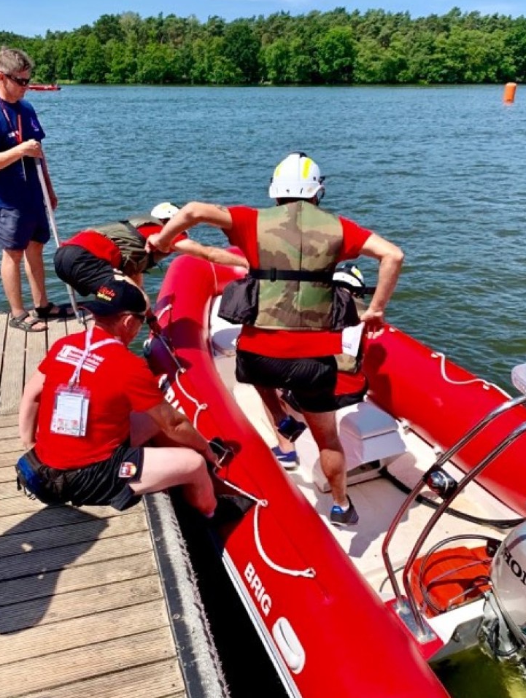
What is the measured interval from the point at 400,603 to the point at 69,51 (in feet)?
244

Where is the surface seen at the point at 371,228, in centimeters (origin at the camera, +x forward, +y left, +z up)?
(1084, -195, 216)

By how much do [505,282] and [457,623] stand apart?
6.97 metres

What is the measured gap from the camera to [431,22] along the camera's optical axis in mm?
69446

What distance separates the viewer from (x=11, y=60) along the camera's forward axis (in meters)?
3.63

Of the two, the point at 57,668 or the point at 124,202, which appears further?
the point at 124,202

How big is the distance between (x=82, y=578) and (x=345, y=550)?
1233mm

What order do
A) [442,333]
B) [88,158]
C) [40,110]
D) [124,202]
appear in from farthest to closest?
[40,110], [88,158], [124,202], [442,333]

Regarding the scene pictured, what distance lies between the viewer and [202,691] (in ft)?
6.39

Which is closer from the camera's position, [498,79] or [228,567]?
[228,567]

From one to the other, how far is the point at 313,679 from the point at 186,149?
18231mm

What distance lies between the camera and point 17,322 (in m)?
4.40

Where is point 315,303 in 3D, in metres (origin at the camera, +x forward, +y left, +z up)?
(2.51, -0.22, 0.19)

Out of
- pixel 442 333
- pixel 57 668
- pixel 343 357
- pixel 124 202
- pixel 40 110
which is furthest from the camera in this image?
pixel 40 110

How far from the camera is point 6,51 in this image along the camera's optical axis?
12.1 ft

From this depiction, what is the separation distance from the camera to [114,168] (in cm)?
1556

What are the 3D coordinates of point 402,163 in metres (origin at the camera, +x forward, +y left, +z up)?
(16.47, -3.81, 5.09)

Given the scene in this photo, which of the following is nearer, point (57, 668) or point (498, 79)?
point (57, 668)

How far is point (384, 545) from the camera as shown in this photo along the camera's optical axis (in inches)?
91.1

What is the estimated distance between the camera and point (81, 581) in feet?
7.69

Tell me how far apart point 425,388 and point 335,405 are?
1298 millimetres

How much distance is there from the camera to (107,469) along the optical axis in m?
2.29

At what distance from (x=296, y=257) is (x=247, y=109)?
3210cm
